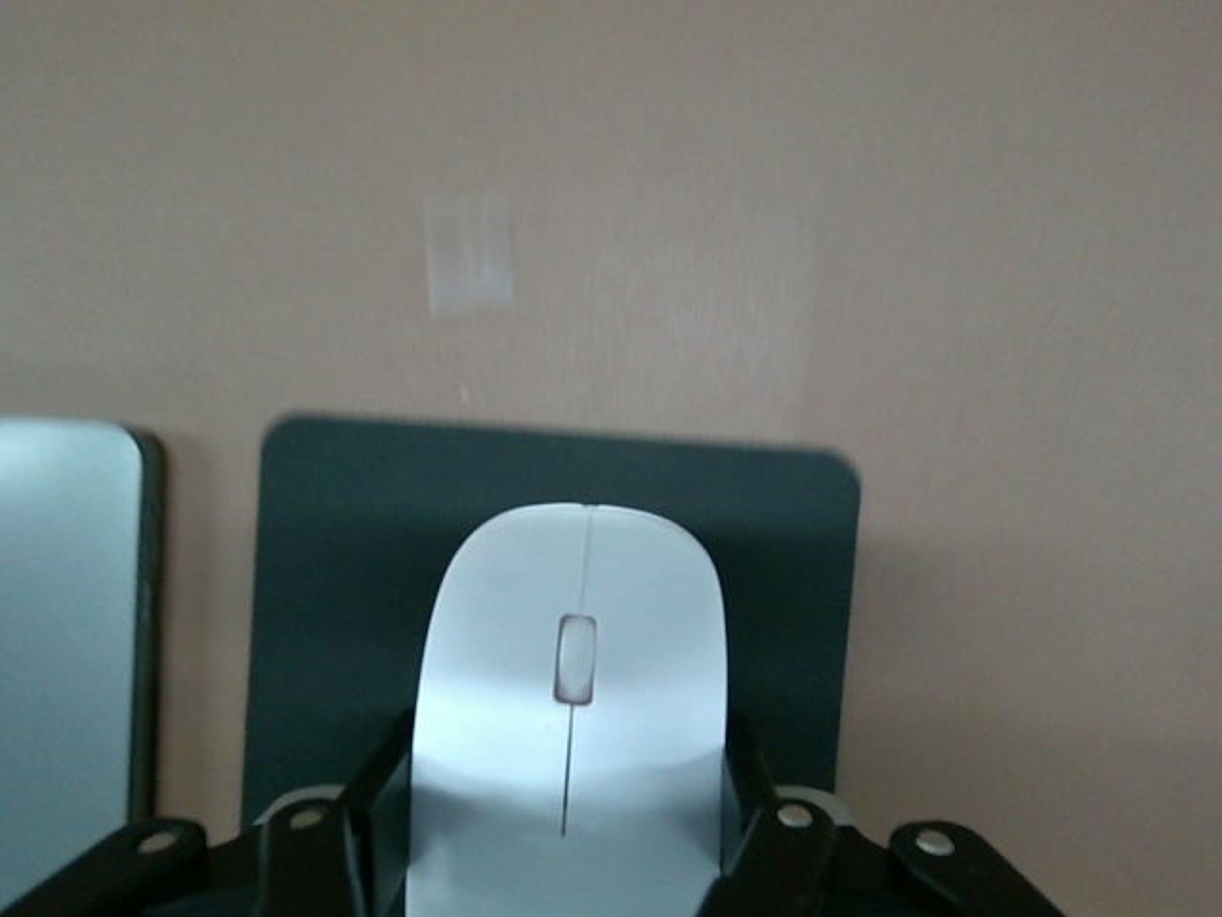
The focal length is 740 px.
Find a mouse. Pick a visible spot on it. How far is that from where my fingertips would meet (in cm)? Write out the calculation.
Where the fingertips would meet: pixel (570, 746), depth ≈ 16.4 cm
Mouse: pixel (569, 734), depth ≈ 13.2 cm
Ahead = object depth - fingertip depth = 13.2 - 16.4 = -3.2 cm
Right of the fingertips ≈ 0.2 cm
Down from the fingertips ≈ -1.4 cm
Distance = √(ahead² + right² + down²) = √((-3.2)² + 0.2² + (-1.4)²) = 3.5 cm
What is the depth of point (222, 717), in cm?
20.5
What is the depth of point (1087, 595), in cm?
19.9
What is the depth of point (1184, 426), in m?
0.198
